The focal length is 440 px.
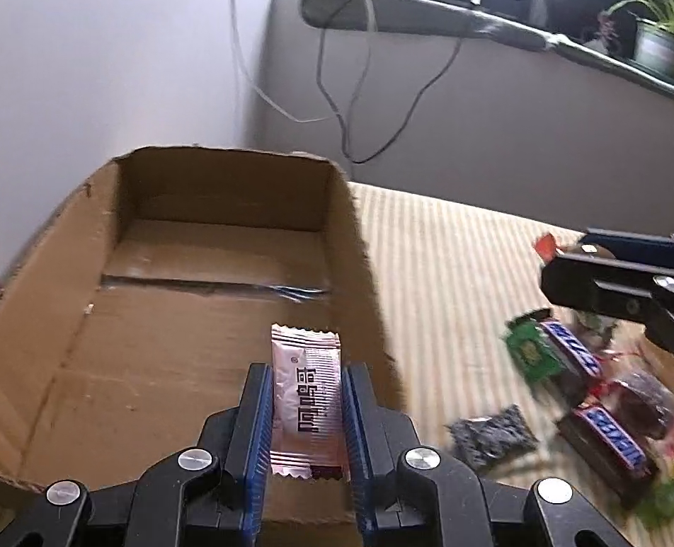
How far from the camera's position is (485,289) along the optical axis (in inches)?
12.57

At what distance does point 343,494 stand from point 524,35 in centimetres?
70.6

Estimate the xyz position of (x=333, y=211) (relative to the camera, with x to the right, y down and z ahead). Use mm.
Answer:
(-2, -44, 308)

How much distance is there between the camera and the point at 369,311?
0.198m

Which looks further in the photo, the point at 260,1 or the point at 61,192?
the point at 260,1

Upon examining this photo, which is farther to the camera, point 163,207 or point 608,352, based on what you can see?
point 163,207

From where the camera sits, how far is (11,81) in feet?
0.517

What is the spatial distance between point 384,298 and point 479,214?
175 mm

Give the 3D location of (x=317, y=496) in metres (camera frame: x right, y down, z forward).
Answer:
(-0.007, 0.097, 0.172)

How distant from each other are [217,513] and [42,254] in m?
0.186

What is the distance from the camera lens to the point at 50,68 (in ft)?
0.609

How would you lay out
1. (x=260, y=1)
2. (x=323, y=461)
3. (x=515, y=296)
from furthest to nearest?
(x=260, y=1) > (x=515, y=296) > (x=323, y=461)

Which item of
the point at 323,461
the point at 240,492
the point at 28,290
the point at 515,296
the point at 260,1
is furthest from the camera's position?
the point at 260,1

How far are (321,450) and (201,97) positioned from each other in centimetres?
43.2

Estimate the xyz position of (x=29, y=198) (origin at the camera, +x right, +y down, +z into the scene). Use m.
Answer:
(-0.172, -0.042, 0.197)

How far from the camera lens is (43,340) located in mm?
183

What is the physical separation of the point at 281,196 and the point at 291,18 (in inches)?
18.04

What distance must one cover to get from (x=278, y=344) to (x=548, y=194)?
76.8 cm

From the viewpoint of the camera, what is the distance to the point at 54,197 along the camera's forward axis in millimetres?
221

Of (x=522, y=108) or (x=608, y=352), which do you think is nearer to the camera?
(x=608, y=352)

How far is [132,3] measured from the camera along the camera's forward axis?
24.6 cm

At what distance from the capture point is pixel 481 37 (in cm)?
60.2

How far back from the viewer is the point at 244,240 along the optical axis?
1.034 ft
